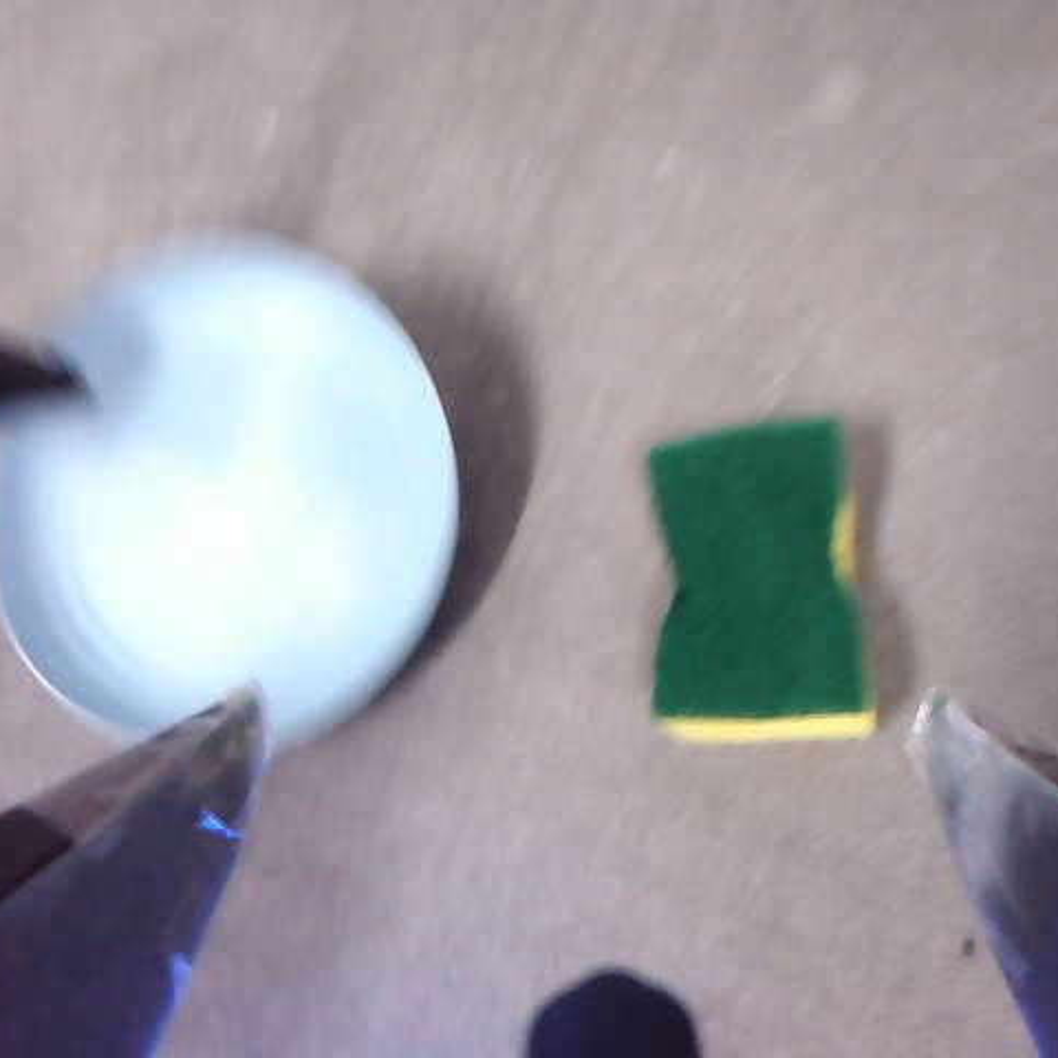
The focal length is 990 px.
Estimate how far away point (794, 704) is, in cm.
29.6
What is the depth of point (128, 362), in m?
0.43
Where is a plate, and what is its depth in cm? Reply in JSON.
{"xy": [225, 499], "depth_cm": 43.3}
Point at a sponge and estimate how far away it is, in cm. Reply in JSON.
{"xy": [763, 578], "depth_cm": 31.5}
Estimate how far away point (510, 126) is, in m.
0.47
